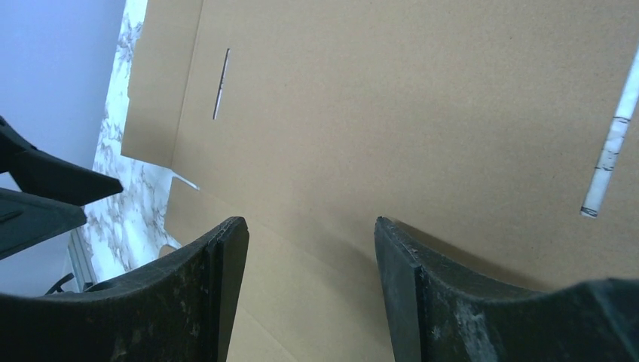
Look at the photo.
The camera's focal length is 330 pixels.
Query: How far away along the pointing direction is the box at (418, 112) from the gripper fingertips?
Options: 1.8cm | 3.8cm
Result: 3.8cm
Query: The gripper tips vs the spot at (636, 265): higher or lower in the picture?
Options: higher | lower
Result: higher
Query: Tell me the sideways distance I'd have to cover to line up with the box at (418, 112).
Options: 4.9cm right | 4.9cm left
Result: 4.9cm right
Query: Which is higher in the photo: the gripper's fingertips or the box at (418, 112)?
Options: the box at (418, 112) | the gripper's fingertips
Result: the box at (418, 112)
